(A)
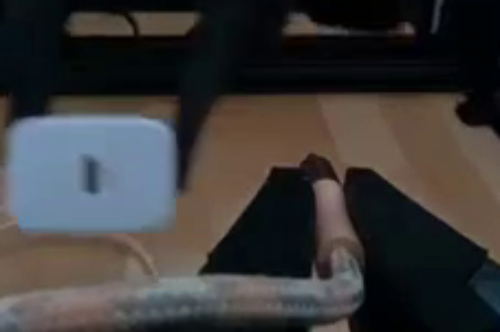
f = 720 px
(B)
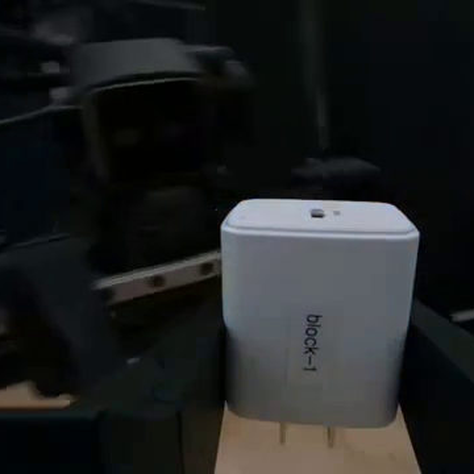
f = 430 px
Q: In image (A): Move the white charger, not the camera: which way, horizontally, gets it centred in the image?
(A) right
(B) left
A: (A)
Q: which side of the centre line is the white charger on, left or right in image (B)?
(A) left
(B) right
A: (B)
